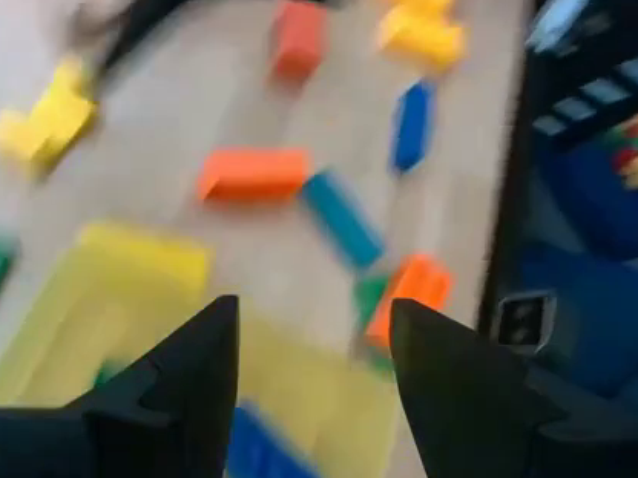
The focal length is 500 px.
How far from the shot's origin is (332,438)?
1.025ft

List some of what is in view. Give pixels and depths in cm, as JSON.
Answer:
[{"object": "yellow tray", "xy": [146, 314], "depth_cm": 28.5}]

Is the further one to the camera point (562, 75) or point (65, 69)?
point (562, 75)

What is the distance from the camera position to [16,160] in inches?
10.75

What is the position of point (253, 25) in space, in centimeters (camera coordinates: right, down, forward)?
(-5.2, -16.8, 38.5)

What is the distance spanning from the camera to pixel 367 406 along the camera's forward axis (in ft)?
1.08

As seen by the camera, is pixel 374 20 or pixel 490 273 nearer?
pixel 490 273

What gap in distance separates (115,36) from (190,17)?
0.21m

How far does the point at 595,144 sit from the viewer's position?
1.00 m

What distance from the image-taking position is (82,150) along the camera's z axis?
29.7 cm

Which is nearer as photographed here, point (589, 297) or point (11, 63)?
point (11, 63)

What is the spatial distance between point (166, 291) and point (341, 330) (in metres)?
0.12

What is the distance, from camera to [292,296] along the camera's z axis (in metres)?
0.33

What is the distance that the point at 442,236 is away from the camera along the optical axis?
1.317 feet

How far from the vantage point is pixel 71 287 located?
27.1cm

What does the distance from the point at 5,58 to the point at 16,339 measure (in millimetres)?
179

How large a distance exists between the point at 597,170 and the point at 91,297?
965 millimetres

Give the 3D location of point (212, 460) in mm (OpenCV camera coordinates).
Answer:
(-17, 35, 77)
